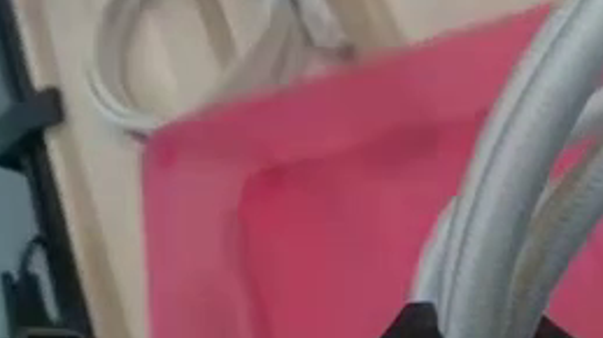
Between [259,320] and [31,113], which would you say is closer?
[259,320]

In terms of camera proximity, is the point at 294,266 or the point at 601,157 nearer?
the point at 601,157

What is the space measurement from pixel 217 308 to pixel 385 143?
0.391ft

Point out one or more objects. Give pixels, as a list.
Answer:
- red bin [417, 227]

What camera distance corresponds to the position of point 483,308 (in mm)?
83

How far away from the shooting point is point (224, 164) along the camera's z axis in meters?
0.402

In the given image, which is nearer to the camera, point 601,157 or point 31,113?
point 601,157

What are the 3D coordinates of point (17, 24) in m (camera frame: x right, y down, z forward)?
(-0.184, -0.094, 0.529)

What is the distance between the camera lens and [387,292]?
363mm

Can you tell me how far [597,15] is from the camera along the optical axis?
0.261 ft

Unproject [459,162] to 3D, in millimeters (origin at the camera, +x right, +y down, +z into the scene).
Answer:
(77, -3, 361)

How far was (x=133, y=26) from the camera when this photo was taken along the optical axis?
47.8 cm

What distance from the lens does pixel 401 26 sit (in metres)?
0.393

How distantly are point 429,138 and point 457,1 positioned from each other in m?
0.073

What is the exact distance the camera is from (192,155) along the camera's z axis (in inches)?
15.13

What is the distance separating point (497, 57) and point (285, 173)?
0.133 metres

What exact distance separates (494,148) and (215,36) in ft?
1.238

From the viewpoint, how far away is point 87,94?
1.594 feet
